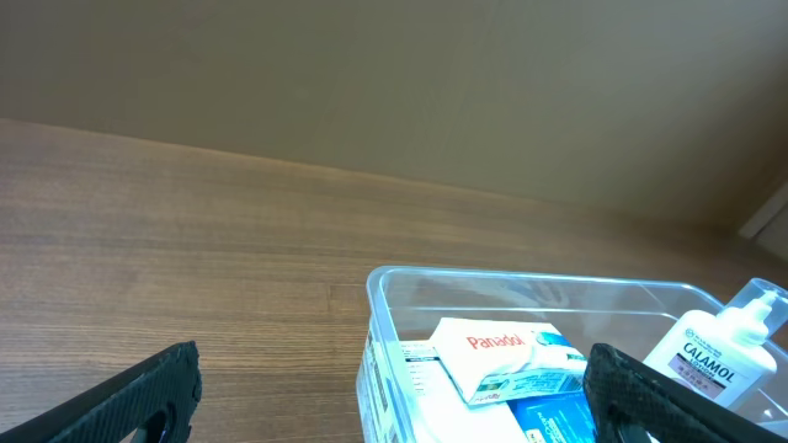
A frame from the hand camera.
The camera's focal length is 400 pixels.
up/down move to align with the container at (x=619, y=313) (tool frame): down by 15.9 cm
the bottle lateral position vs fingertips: right by 23.1 cm
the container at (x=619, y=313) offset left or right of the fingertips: right by 20.3 cm
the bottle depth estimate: 28.9 cm
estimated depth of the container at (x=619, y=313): 35.7 cm
